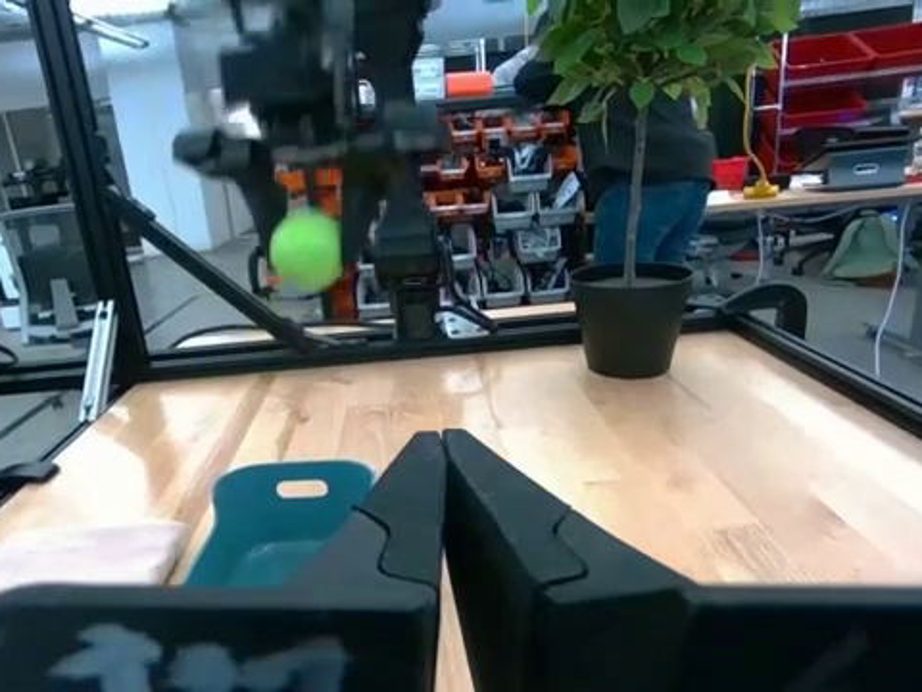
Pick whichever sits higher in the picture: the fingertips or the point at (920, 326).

The point at (920, 326)

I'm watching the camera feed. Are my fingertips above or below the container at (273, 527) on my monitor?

Above

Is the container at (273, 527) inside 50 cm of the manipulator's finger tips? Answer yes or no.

Yes

